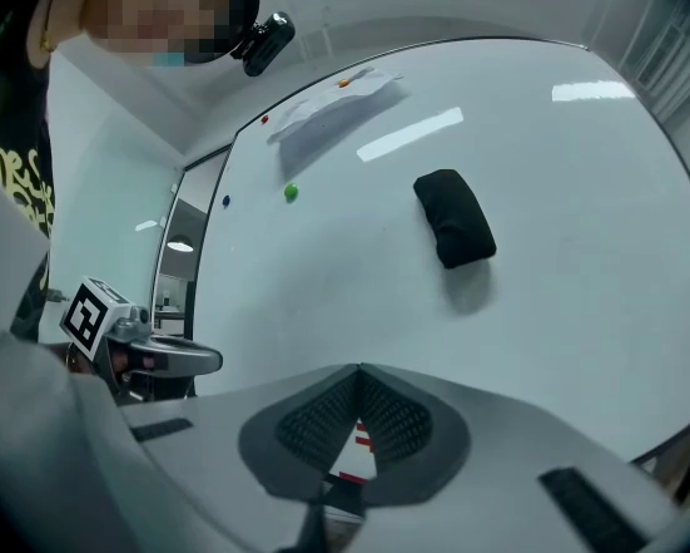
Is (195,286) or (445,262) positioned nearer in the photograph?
(445,262)

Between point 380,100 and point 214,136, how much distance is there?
1826 millimetres

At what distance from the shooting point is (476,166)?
0.191m

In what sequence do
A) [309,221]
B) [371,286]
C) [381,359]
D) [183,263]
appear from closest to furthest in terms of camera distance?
[381,359] → [371,286] → [309,221] → [183,263]

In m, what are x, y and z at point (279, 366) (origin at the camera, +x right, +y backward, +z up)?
(-0.103, -0.275, -0.141)

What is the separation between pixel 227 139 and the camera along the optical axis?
1.278m

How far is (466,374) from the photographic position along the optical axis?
16.2 centimetres

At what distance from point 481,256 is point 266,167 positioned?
47.7 centimetres

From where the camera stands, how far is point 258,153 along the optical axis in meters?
0.441

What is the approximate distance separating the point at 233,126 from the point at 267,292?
5.856 feet

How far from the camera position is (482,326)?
0.539ft

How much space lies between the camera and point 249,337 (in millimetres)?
318

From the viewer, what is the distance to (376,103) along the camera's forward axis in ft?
0.953

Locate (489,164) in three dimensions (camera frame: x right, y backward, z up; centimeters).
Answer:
(18.6, -18.3, 14.5)

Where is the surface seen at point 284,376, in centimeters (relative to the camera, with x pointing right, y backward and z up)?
(-9.3, -26.7, -15.4)

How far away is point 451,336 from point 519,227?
0.146 meters

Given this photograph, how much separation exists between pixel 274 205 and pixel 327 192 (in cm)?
12.5

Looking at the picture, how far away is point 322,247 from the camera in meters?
0.277

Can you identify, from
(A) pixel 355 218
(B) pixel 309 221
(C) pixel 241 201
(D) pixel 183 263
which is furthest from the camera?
(D) pixel 183 263

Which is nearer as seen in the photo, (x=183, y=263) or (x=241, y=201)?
(x=241, y=201)

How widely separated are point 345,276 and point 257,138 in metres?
0.545

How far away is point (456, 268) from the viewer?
0.615 feet

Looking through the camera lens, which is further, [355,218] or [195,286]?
[195,286]
